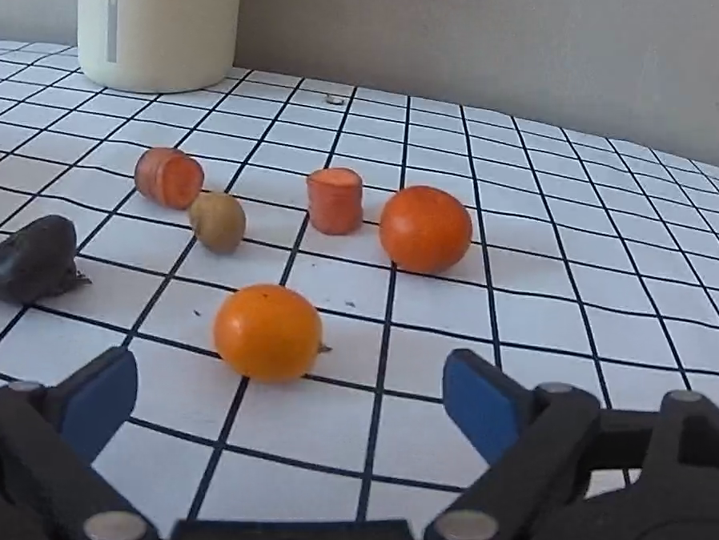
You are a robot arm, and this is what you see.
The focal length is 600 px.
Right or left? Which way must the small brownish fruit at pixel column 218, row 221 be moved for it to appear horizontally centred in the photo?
right
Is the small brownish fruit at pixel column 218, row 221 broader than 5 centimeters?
no
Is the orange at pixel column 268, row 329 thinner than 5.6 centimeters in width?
yes
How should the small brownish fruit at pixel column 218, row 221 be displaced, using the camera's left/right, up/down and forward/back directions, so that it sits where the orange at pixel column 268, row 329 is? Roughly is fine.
right: 3 centimeters, down: 4 centimeters, back: 7 centimeters
